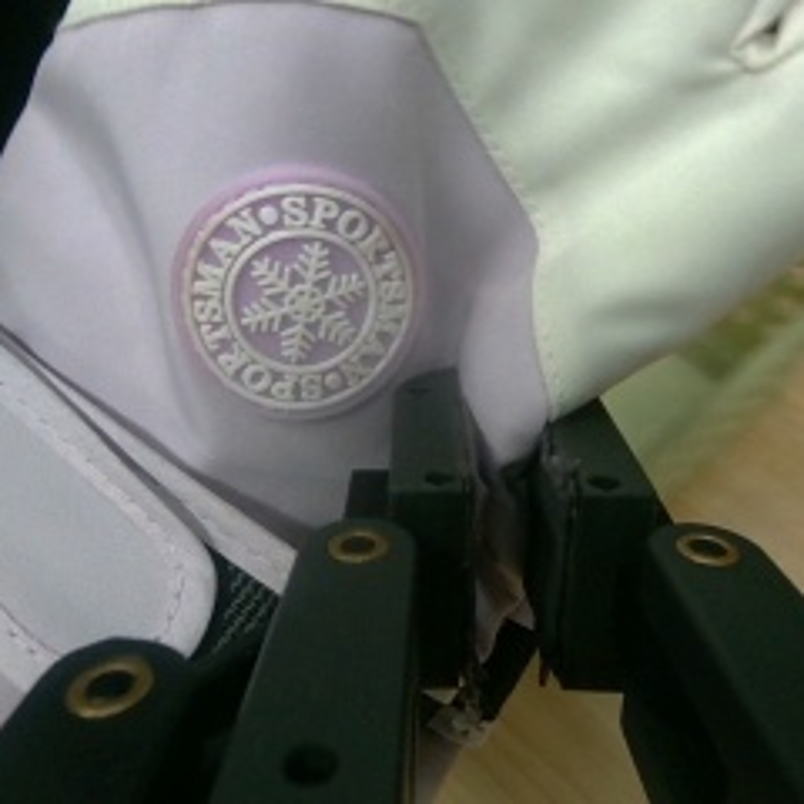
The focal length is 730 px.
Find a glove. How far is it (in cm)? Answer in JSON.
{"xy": [333, 199], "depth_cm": 8.8}
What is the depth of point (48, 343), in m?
0.095
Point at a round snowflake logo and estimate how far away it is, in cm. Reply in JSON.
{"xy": [293, 273], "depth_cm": 9.0}
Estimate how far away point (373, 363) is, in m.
0.094
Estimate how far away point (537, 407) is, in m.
0.091
